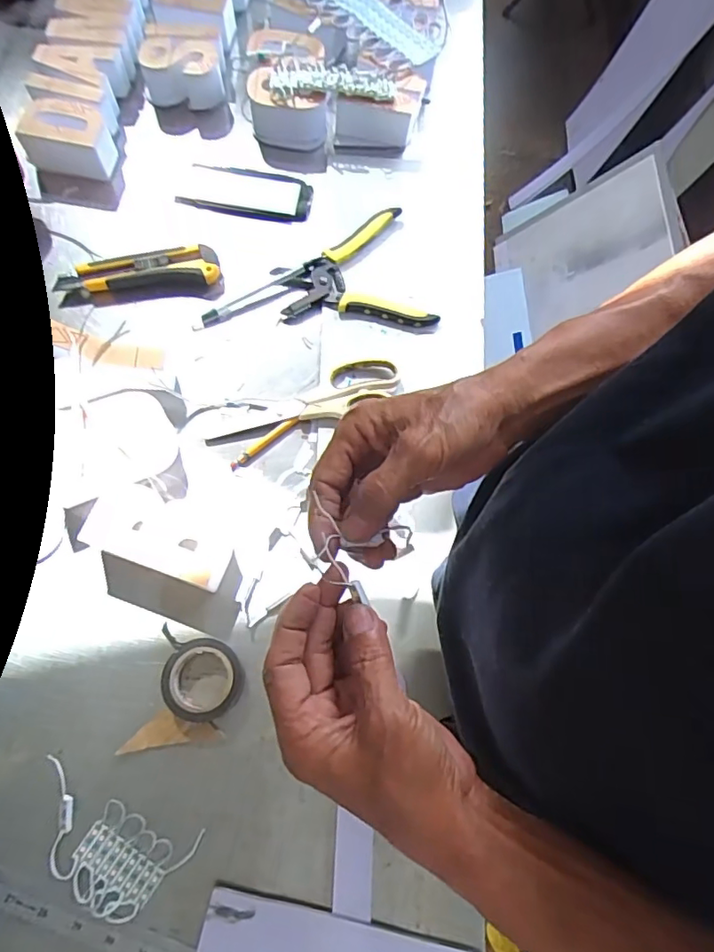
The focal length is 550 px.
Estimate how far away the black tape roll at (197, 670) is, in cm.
43.2
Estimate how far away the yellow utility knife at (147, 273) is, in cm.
54.7
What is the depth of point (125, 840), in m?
0.391
